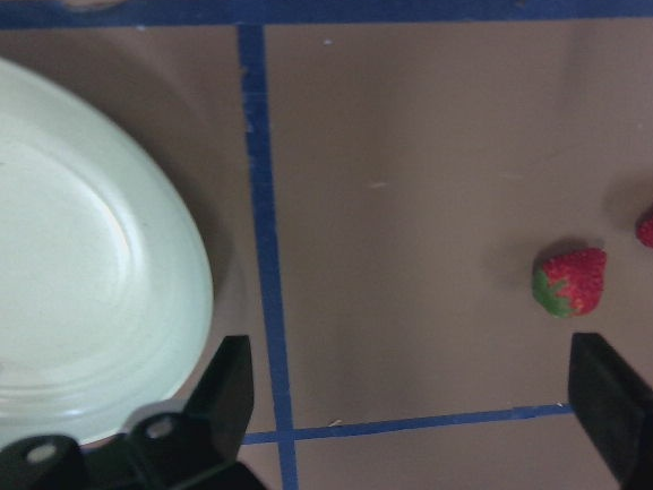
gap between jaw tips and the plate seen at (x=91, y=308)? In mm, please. ~161 millimeters
